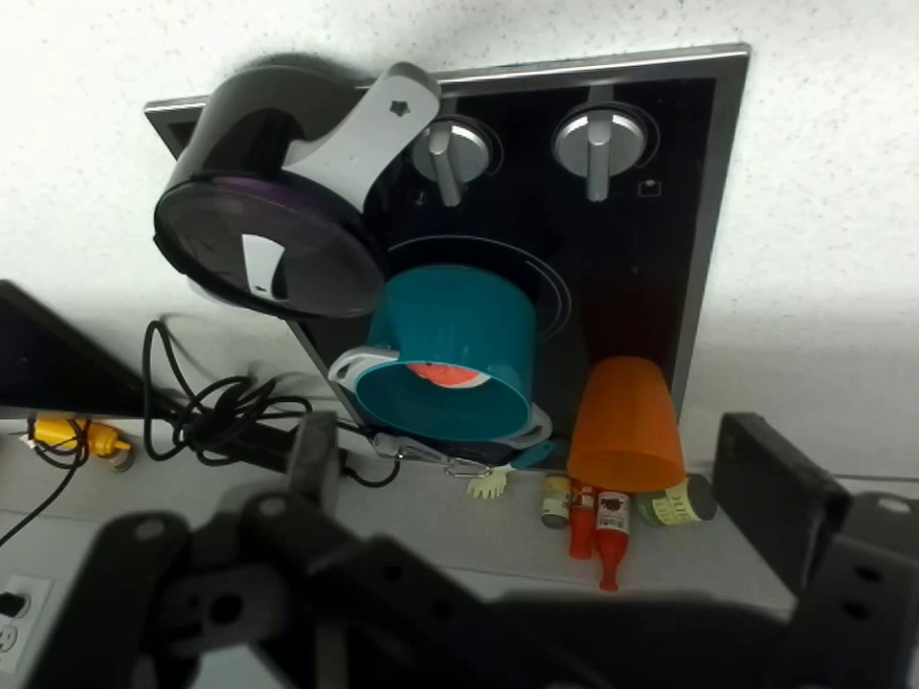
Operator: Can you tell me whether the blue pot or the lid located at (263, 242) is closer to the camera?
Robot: lid
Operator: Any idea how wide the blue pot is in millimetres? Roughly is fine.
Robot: 110
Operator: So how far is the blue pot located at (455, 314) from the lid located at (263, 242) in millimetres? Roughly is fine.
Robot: 149
